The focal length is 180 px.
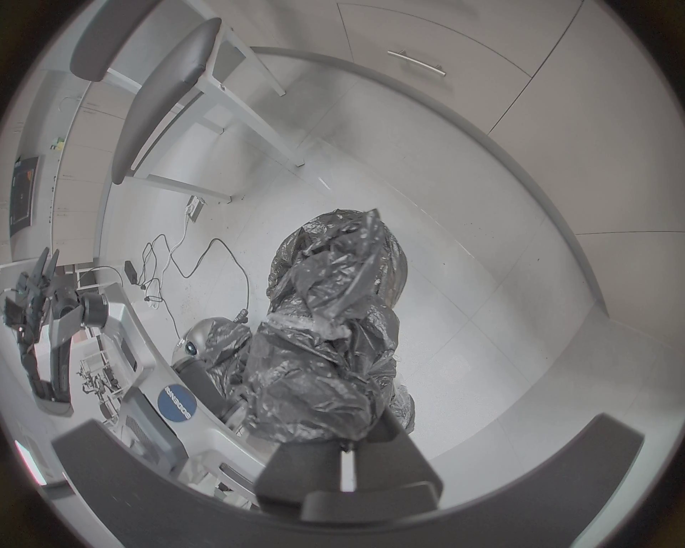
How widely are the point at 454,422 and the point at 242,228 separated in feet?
3.71

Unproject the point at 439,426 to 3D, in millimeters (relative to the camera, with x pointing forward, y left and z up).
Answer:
(561, -389, -611)

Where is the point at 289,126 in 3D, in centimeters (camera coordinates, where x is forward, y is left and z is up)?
(55.4, 19.8, 54.5)

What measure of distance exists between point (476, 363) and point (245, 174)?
108.8 cm

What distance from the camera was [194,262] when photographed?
71.8cm

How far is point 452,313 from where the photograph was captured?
51.4 cm

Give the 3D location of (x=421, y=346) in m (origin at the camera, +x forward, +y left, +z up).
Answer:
(0.545, -0.253, -0.233)

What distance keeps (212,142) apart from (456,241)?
1.09 m

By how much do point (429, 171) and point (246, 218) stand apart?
0.65 m

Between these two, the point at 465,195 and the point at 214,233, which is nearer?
the point at 465,195

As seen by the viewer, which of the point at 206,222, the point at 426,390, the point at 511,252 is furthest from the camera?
the point at 206,222

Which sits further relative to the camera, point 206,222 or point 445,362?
point 206,222

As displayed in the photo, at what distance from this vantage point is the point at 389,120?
0.48 m

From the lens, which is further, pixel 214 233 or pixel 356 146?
pixel 214 233

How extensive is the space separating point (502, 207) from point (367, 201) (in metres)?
0.43

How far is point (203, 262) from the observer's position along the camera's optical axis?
0.70 meters

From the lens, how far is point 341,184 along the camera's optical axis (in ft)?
1.77

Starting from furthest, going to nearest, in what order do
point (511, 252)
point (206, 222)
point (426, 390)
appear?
1. point (206, 222)
2. point (426, 390)
3. point (511, 252)

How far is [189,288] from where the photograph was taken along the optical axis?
748mm

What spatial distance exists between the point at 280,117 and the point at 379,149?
1.388 ft

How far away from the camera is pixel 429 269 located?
1.695ft

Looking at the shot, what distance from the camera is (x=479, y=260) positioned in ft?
1.56

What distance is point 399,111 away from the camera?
1.539 feet
